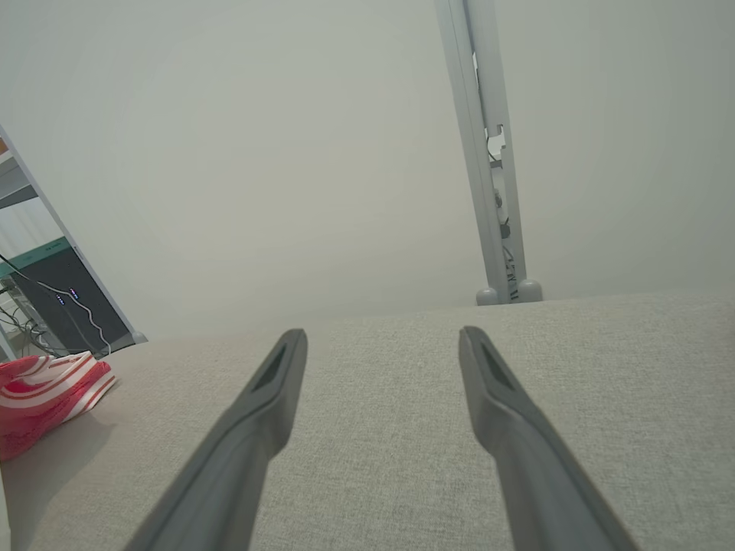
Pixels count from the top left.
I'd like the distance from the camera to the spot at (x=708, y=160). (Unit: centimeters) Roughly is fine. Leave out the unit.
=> 49
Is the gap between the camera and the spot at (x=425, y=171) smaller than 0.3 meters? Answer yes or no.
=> no
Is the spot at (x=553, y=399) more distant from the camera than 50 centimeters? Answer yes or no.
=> no
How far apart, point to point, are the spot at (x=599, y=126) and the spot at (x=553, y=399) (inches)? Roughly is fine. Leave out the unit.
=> 18
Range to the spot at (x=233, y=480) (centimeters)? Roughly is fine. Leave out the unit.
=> 7
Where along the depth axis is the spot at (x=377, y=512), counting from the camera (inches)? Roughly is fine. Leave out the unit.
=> 8
